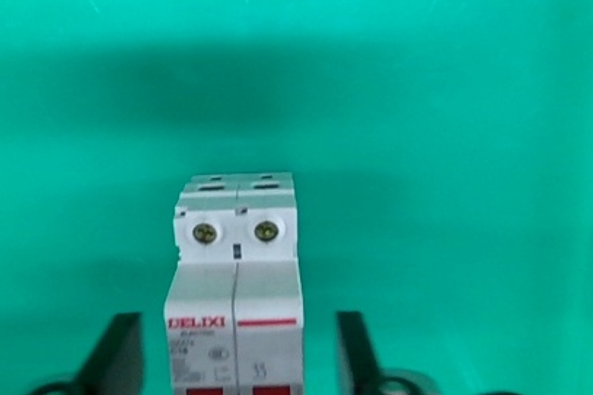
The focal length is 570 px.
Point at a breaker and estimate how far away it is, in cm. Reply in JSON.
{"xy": [233, 335], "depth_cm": 14.5}
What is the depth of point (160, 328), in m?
0.216
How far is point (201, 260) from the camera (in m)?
0.164
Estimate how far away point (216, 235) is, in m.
0.164
